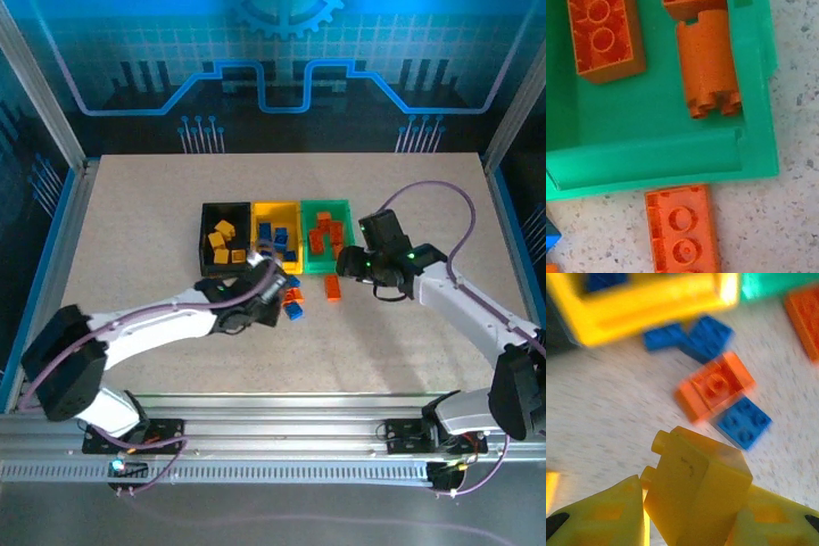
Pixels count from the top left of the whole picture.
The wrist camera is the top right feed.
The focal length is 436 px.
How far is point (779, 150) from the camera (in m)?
0.22
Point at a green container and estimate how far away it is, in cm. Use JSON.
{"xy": [647, 153], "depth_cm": 19.0}
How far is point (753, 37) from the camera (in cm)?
14.4
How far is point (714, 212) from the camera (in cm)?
22.3
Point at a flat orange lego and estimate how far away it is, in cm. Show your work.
Location: (685, 251)
Opposite edges: (653, 257), (718, 248)
Apparent size = √((718 − 653)² + (257 − 248)²) = 66 px
True size ≈ 3.3 cm
Depth = focal length × true size ÷ apparent size = 436 × 3.3 ÷ 66 = 21.8 cm
